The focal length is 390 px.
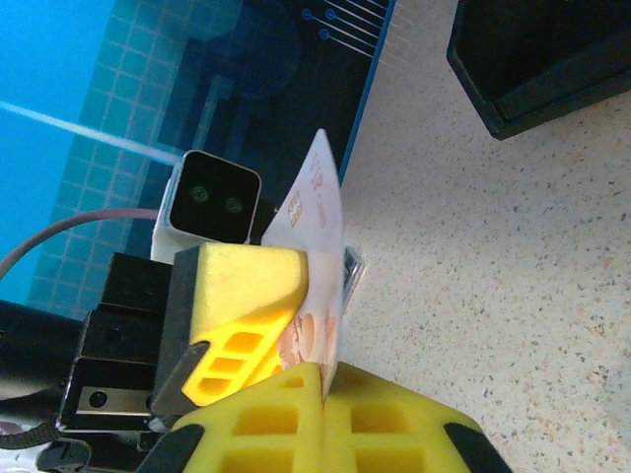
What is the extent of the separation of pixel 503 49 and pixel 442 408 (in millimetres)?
266

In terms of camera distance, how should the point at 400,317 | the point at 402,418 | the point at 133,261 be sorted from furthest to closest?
the point at 400,317, the point at 133,261, the point at 402,418

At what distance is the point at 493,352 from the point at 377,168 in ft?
1.036

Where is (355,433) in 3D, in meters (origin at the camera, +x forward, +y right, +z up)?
(0.064, 0.006, -0.032)

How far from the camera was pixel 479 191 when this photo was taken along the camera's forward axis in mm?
306

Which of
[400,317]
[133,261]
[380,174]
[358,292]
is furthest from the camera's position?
[380,174]

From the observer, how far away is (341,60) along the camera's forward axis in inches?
27.13

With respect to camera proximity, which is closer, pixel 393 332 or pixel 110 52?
pixel 393 332

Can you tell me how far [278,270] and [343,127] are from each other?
2.052 feet

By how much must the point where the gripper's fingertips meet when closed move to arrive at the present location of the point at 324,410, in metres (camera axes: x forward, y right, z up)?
(-0.025, 0.000, 0.005)

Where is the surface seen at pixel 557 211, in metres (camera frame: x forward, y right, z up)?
(0.233, 0.146, 0.018)

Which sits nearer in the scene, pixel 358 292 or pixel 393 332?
pixel 393 332

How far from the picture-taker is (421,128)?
42.9cm

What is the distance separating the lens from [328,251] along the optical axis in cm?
10.2

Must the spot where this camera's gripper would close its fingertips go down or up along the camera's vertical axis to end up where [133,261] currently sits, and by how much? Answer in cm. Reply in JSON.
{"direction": "up", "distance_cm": 2.6}

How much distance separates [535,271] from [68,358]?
26.6cm

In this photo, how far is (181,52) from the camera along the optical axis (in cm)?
61.2

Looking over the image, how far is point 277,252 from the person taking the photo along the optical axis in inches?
4.66

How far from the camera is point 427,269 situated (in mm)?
343

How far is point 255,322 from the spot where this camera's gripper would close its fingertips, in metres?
0.028

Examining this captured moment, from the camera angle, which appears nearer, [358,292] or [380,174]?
[358,292]

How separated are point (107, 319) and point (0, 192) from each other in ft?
1.834

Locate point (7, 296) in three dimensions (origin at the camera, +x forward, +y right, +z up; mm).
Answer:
(560, -454, -82)

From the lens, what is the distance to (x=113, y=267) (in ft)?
0.521

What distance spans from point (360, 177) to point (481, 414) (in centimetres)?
38.1

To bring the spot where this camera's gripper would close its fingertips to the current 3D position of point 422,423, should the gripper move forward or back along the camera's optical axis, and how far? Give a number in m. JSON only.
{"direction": "back", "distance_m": 0.030}

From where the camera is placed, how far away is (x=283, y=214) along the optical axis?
0.139 metres
